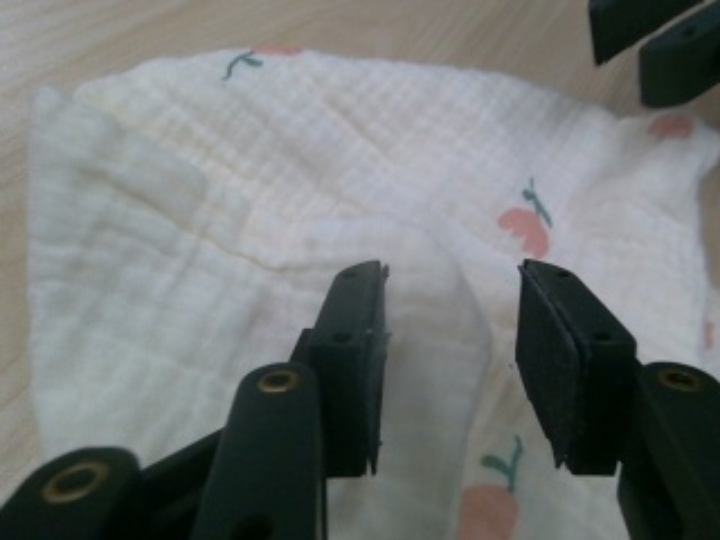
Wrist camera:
[request] Range to the surface at 554,268? (Unit: millimeters) Tell me briefly.
[reply] 93 millimeters.
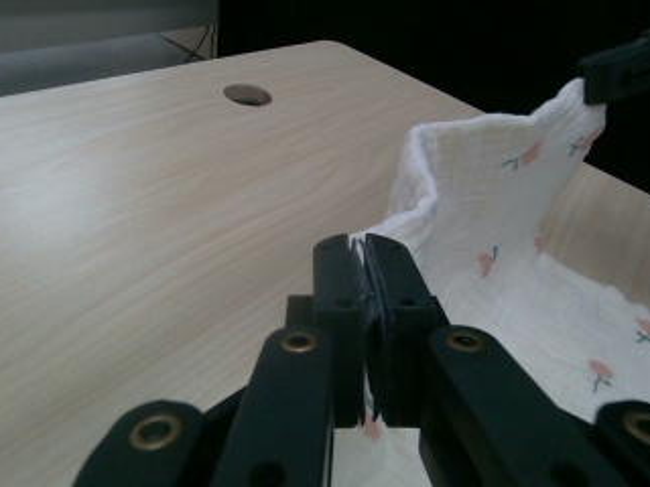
[request] Range to the surface at 543,136? (Unit: millimeters) Tell me briefly.
[reply] 233 millimeters.
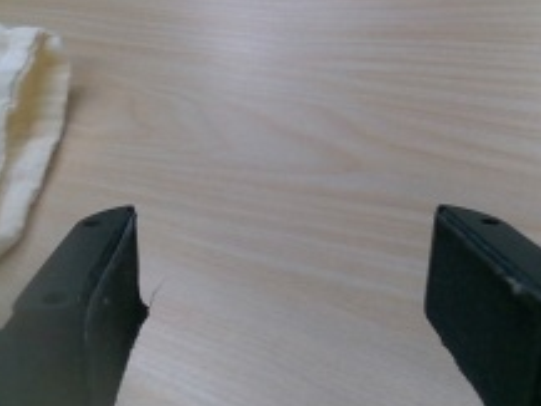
[request] Range to the surface at 377,33? (Unit: millimeters) Tell me briefly.
[reply] 251 millimeters.
